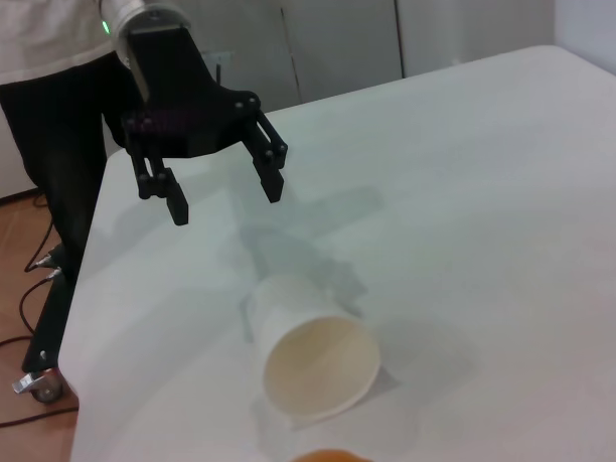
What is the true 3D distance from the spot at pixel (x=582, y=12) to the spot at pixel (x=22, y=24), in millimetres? 942 mm.
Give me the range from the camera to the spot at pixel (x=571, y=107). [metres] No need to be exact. 0.69 m.
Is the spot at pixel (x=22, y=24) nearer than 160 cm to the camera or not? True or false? True.
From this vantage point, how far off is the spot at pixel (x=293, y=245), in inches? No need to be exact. 22 in.
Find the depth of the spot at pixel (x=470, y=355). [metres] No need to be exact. 0.41 m.
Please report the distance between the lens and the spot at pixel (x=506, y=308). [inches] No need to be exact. 18 in.
